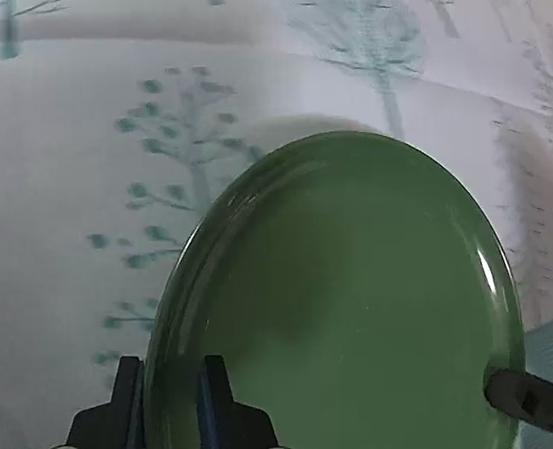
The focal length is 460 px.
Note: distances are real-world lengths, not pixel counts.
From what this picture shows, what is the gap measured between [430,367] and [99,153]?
0.475 ft

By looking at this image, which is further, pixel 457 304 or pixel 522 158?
pixel 522 158

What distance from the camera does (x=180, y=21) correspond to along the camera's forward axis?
162mm

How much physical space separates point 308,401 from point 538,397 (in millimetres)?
108

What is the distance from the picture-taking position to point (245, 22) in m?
0.177

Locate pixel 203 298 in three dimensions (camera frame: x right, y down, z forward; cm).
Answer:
(-1.9, 2.0, 12.0)

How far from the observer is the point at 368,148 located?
0.160 metres

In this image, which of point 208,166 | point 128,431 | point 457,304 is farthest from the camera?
point 457,304

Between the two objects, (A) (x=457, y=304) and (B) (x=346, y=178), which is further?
(A) (x=457, y=304)

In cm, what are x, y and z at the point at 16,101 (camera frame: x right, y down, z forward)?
(-8.0, -4.1, 12.6)

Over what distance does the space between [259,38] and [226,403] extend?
0.142 metres

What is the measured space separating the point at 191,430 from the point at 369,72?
0.562 ft

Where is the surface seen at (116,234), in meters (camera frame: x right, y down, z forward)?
(-0.048, 0.003, 0.135)

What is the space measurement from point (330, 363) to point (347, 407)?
18 millimetres

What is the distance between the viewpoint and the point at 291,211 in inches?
5.60

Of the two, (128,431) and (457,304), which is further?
(457,304)

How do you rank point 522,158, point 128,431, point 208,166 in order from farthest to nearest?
point 522,158 > point 208,166 > point 128,431

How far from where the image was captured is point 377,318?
158 millimetres

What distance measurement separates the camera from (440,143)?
0.225 m

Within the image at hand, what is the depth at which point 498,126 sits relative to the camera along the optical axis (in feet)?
0.862

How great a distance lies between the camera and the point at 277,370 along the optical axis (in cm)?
13.6

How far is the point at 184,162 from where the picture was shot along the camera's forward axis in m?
0.151

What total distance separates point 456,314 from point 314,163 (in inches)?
3.55
